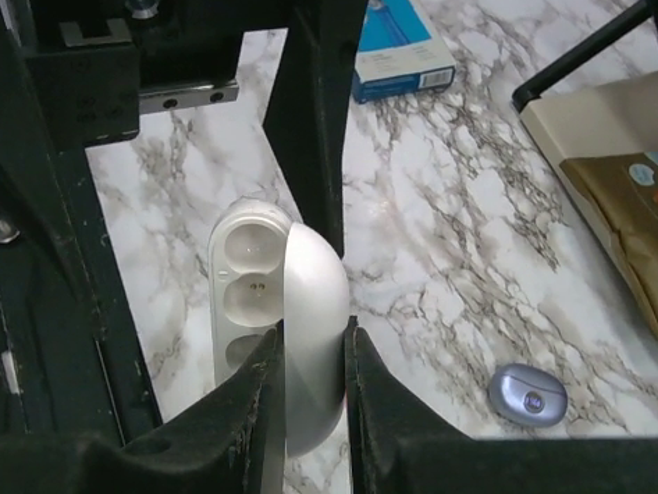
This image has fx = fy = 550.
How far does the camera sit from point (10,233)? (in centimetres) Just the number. 47.3
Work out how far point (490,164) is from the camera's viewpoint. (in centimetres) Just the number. 56.7
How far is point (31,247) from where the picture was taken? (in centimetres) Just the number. 47.3
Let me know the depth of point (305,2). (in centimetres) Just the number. 19.1
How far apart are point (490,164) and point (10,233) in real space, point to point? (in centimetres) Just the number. 45.8
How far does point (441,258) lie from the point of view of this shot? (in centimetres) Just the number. 51.0
